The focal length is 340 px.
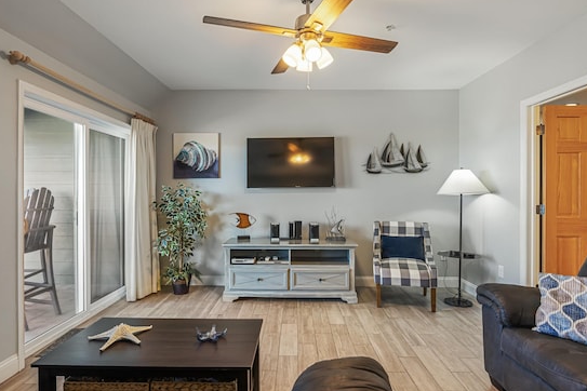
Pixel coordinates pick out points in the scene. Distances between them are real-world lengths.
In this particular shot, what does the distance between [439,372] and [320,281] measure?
5.57 ft

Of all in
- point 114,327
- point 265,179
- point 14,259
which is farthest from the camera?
point 265,179

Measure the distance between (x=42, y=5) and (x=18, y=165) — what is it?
3.54 feet

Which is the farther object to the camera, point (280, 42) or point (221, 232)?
point (221, 232)

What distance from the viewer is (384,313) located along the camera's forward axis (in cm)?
351

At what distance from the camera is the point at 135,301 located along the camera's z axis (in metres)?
3.86

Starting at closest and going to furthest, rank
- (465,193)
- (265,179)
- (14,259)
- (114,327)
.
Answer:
1. (114,327)
2. (14,259)
3. (465,193)
4. (265,179)

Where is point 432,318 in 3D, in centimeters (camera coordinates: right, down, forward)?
(136, 120, 339)

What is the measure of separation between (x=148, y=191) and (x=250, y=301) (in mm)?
1812

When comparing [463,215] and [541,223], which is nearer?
[541,223]

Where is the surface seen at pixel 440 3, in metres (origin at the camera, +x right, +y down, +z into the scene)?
(1.04, -1.36, 2.44)

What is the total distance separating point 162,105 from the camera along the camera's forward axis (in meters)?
4.53

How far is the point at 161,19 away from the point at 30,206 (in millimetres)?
1785

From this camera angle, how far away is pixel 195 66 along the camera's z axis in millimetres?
3632

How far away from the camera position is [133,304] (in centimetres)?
379

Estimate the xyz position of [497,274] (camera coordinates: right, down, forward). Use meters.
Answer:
(2.16, 0.84, 3.69)

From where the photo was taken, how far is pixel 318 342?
2805 mm

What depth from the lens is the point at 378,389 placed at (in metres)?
0.92

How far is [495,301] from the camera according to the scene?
6.64 ft

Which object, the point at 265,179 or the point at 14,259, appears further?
the point at 265,179

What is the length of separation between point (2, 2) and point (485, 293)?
3.41m

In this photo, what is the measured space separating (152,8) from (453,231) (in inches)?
164

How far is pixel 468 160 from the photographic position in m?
4.32
